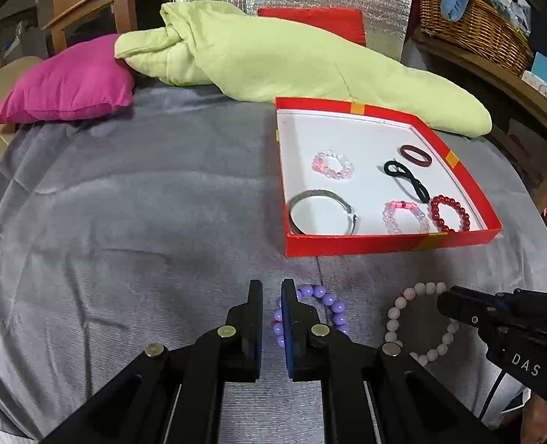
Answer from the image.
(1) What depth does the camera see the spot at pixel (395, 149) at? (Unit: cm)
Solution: 29.5cm
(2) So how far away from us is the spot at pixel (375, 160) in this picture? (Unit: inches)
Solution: 10.7in
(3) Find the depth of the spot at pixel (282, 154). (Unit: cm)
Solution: 27.4cm
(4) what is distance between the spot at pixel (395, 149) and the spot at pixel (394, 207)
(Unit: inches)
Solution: 5.1in
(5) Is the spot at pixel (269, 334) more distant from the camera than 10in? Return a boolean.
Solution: False
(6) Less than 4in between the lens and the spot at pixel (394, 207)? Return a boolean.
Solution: False
